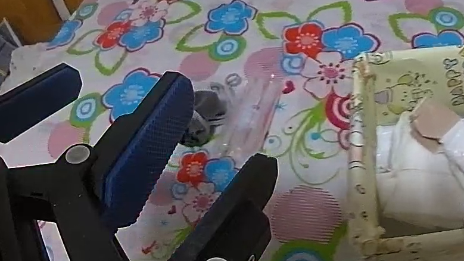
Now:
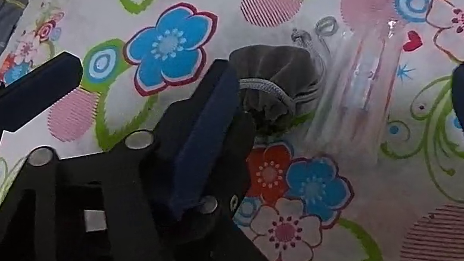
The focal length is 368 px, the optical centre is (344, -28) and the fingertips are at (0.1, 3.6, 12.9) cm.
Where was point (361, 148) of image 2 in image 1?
[248, 151]
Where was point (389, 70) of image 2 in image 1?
[267, 104]
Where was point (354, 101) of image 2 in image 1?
[244, 123]
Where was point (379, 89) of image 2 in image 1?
[260, 115]
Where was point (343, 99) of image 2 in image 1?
[238, 122]
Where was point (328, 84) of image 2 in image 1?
[231, 114]
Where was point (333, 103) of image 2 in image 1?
[232, 125]
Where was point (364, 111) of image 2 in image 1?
[250, 129]
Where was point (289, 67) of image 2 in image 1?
[203, 103]
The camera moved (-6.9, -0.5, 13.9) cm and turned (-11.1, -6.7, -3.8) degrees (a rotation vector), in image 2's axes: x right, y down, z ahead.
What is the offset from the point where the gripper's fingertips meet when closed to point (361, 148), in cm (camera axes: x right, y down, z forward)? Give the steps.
Same point in image 1: (248, 151)
Lens distortion: too large to triangulate
Depth ≈ 19.3 cm
Right of the camera ≈ 1.0 cm
Down from the camera ≈ 10.0 cm
From the fingertips = (right, down, depth) - fingertips = (1.0, 10.0, 19.3) - (0.1, 3.6, 12.9) = (0.9, 6.4, 6.4) cm
If I closed now, would that point be between the fingertips? no
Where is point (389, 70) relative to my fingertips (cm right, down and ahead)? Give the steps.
Same point in image 1: (267, 104)
Lens distortion: too large to triangulate
Depth ≈ 23.0 cm
Right of the camera ≈ 2.9 cm
Down from the camera ≈ 6.3 cm
From the fingertips = (right, down, depth) - fingertips = (2.9, 6.3, 23.0) - (0.1, 3.6, 12.9) = (2.8, 2.7, 10.1) cm
If I closed now, would that point be between the fingertips? no
